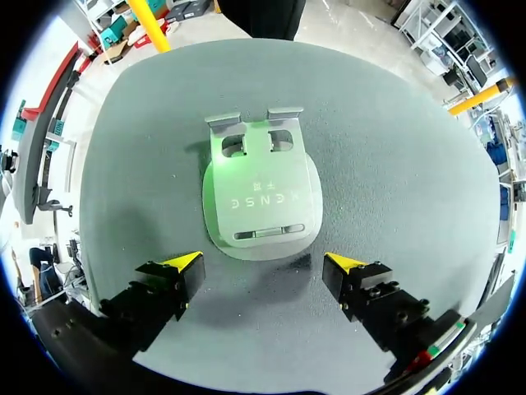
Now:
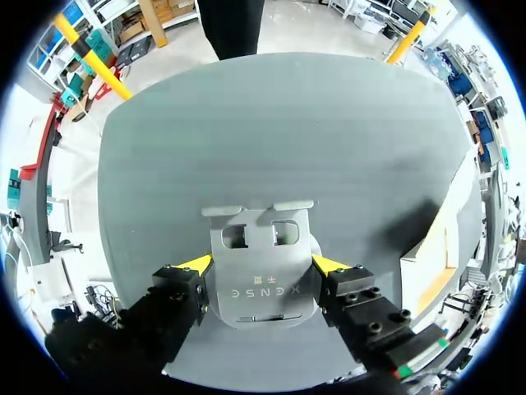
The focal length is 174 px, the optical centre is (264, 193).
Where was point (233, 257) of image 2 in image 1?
moved
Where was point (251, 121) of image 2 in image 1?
[384, 200]
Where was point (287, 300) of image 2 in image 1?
moved
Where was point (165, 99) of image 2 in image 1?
[231, 77]
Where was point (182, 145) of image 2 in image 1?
hidden
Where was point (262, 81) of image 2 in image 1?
[402, 125]
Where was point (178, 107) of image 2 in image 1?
[258, 105]
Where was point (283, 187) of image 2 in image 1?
hidden
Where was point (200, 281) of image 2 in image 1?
on the gripper
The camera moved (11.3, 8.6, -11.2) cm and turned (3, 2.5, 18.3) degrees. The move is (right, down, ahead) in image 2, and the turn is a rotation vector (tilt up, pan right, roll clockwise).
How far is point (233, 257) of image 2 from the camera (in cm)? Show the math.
Same point in image 1: it moved, so can't triangulate
Depth ≈ 9.4 cm
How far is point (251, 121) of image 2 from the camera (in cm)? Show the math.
Same point in image 1: (384, 200)
Lens distortion: too large to triangulate
Depth ≈ 23.9 cm
